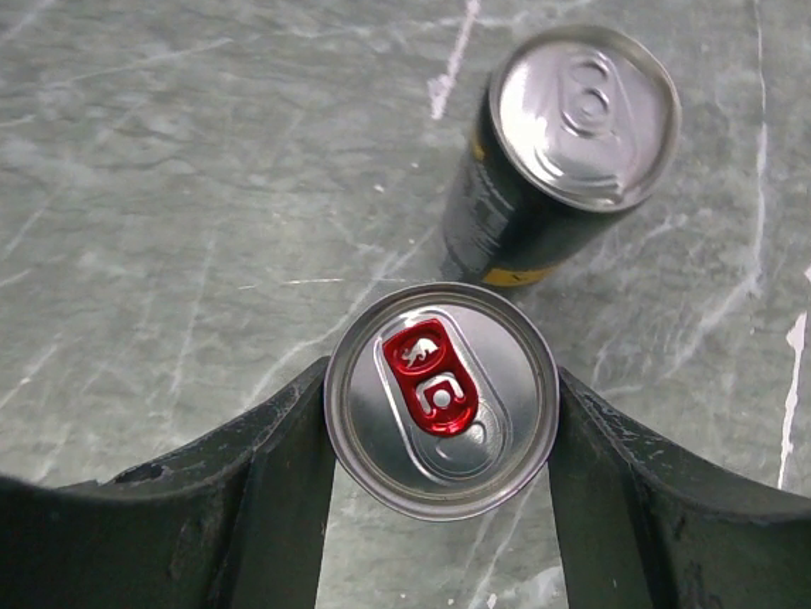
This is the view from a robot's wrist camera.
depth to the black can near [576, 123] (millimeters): 145
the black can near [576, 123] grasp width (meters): 0.051
